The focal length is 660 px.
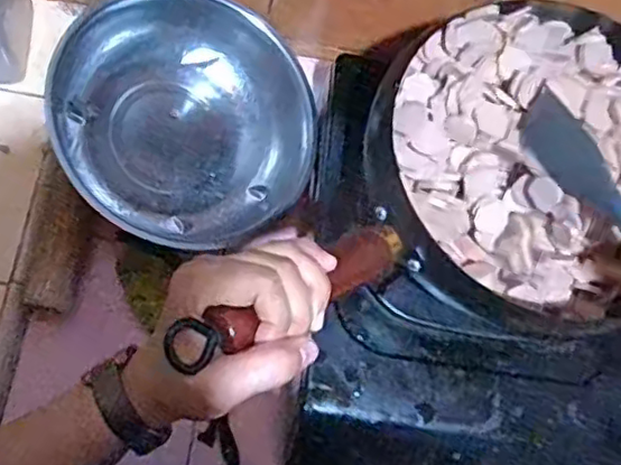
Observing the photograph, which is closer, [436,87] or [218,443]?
[436,87]

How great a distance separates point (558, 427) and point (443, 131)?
0.864 ft

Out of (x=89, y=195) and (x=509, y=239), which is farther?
(x=89, y=195)

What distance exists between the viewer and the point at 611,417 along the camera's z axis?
1.953 ft

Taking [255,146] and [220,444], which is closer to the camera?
[220,444]

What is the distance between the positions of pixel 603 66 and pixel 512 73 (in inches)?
3.51

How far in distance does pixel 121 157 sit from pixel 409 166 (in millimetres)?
306

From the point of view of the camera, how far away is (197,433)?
0.636 meters

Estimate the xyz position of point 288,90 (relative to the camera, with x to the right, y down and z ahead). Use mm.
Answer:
(-24, -152, 690)

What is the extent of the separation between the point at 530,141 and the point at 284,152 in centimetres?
25.5

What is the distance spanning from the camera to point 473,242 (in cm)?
53.9

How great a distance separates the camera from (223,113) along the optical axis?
712mm

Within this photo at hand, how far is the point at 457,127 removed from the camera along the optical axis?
0.511 m

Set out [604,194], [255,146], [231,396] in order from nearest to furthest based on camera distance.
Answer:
1. [231,396]
2. [604,194]
3. [255,146]

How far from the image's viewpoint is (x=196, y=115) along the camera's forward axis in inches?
27.59

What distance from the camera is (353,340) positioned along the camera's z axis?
1.845ft

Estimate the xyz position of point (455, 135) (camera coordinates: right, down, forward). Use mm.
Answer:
(108, -75, 514)

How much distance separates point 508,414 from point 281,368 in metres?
0.303

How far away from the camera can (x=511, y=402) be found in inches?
22.72

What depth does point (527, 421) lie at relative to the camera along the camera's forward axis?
0.583 meters

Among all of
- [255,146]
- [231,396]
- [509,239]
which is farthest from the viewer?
[255,146]

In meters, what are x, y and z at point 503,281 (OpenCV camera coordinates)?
(0.145, 0.036, 0.539)

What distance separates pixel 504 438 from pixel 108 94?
481mm
